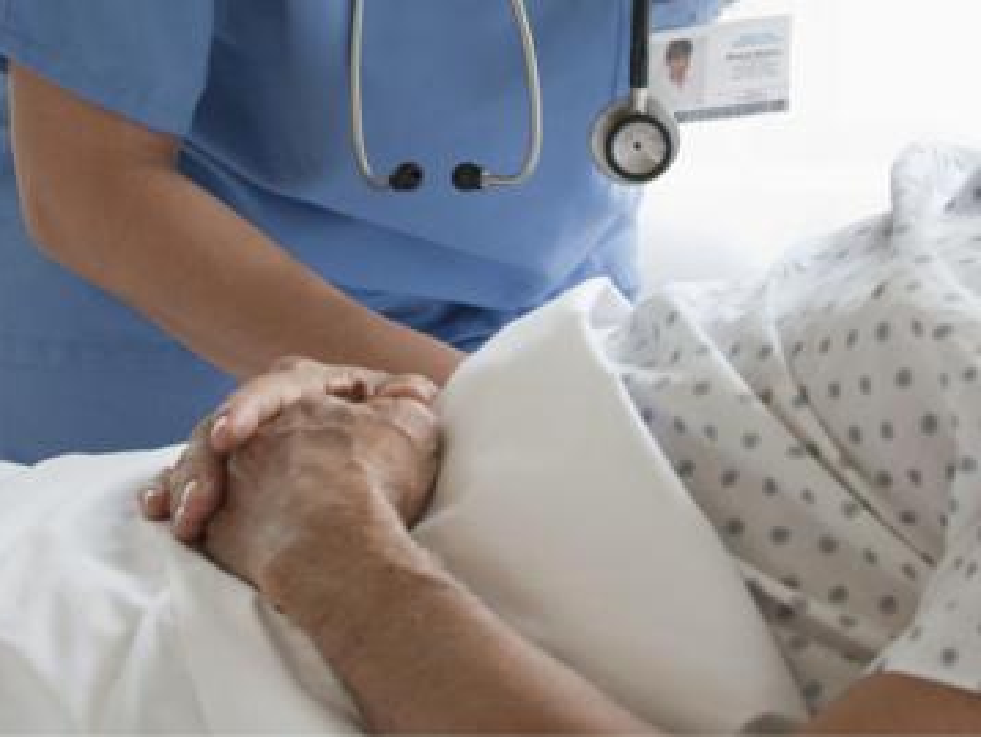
### How far away from the viewer does the stethoscope chest piece sit, in feet?
4.8 ft from the camera.

### what depth is the id badge at
(Unit: feet)
Estimated at 5.0 ft.

### Could a parallel gripper set to 0.2 ft close around the stethoscope chest piece?
yes

### The id badge length, in feet?
It's about 0.3 ft long.

